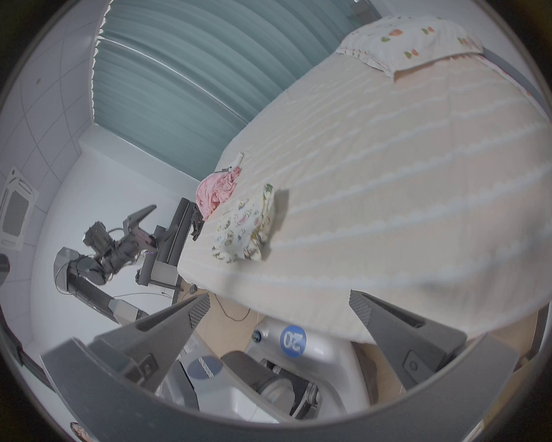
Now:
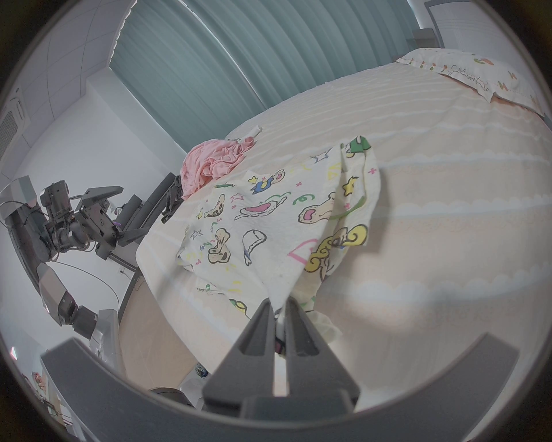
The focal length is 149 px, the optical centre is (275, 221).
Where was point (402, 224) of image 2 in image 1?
[288, 217]
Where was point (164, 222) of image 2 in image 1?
[195, 240]
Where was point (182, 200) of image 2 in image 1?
[203, 221]
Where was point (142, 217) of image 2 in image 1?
[169, 242]
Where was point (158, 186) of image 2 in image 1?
[176, 211]
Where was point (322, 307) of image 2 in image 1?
[264, 252]
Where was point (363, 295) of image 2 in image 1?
[274, 245]
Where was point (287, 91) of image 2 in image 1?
[259, 102]
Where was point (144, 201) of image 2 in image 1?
[167, 228]
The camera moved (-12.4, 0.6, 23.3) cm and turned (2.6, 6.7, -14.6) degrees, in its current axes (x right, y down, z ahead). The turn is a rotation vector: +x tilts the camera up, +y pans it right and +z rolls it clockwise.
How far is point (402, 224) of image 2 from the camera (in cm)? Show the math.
Same point in image 1: (288, 217)
Lens distortion: too large to triangulate
Depth ≈ 10.9 cm
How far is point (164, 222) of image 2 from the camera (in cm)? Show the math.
Same point in image 1: (195, 240)
Lens distortion: too large to triangulate
Depth ≈ 59.5 cm
